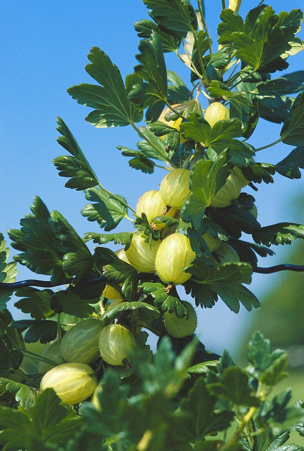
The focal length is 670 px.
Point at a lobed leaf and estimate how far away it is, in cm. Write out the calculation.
Position in the image: (105, 94)
Edge pixels: (89, 53), (119, 126)
Apparent size = sqrt((119 - 89)^2 + (126 - 53)^2) = 79 px
True size: about 3.5 cm
Distance = focal length * true size / apparent size = 670 * 3.5 / 79 = 29.7 cm
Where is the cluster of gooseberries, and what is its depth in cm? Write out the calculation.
Position in the image: (146, 262)
Edge pixels: (63, 399), (228, 111)
Apparent size = sqrt((228 - 63)^2 + (399 - 111)^2) = 332 px
True size: about 14.5 cm
Distance = focal length * true size / apparent size = 670 * 14.5 / 332 = 29.3 cm
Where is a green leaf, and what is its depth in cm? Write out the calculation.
Position in the image: (151, 76)
Edge pixels: (152, 31), (152, 121)
Apparent size = 121 - 31 = 90 px
True size: about 3.7 cm
Distance = focal length * true size / apparent size = 670 * 3.7 / 90 = 27.5 cm
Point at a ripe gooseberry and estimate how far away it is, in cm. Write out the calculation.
Position in the image: (71, 382)
Edge pixels: (41, 380), (96, 383)
Apparent size = sqrt((96 - 41)^2 + (383 - 380)^2) = 55 px
True size: about 2.3 cm
Distance = focal length * true size / apparent size = 670 * 2.3 / 55 = 28.0 cm
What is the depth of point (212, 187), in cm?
26.5
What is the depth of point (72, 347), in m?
0.29
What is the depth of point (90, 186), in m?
0.32
